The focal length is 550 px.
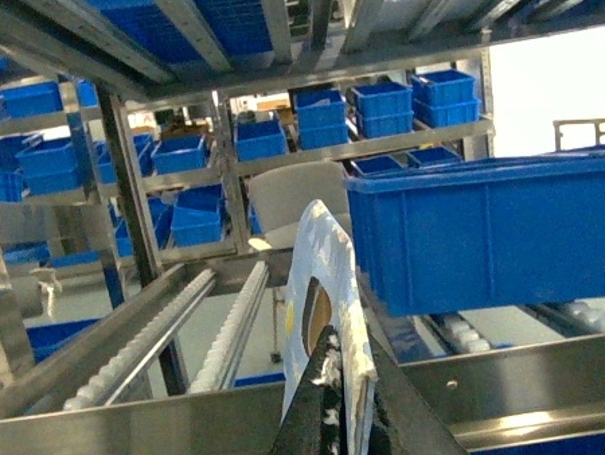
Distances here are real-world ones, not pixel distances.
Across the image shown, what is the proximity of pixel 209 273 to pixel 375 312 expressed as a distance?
0.65m

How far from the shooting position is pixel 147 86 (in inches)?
46.37

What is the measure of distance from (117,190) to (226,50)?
0.38 metres

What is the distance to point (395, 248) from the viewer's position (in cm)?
65.8

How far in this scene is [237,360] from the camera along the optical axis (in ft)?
2.49

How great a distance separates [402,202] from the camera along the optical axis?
64.6 centimetres

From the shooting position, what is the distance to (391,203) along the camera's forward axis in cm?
64.9

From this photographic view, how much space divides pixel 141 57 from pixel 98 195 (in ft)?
1.11

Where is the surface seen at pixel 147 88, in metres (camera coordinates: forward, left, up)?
(1.179, 0.342, 0.307)

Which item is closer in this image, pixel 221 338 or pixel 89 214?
pixel 221 338

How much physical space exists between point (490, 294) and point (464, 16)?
743mm

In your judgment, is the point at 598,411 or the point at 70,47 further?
the point at 70,47

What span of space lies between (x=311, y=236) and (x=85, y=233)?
111.7 centimetres

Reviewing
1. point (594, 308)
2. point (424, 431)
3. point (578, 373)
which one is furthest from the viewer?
point (594, 308)

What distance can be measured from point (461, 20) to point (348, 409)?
1.27 meters

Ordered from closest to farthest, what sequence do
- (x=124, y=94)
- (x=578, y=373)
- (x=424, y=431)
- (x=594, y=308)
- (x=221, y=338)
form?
(x=424, y=431), (x=578, y=373), (x=594, y=308), (x=221, y=338), (x=124, y=94)

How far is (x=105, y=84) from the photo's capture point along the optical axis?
3.322 ft

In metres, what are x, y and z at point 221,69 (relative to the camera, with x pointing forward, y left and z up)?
(1.170, 0.178, 0.344)

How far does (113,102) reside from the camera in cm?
108.8

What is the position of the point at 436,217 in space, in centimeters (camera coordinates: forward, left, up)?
(65.2, -15.9, 1.2)

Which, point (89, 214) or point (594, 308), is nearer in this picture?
point (594, 308)

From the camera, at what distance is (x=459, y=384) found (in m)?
0.53

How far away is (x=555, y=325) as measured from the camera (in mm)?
683
